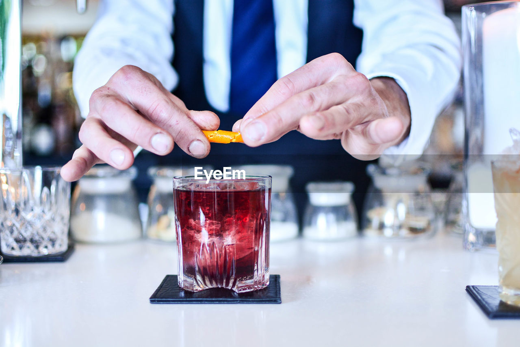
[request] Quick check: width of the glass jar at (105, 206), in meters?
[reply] 0.092 m.
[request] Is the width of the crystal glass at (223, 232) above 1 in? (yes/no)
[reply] Yes.
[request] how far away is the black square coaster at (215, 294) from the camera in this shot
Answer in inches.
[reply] 23.2 in.
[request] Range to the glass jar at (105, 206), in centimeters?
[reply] 82.8 cm.
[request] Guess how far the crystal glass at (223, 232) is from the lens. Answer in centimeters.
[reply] 58.7 cm.
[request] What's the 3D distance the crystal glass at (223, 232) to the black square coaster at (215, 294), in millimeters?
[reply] 54 mm.
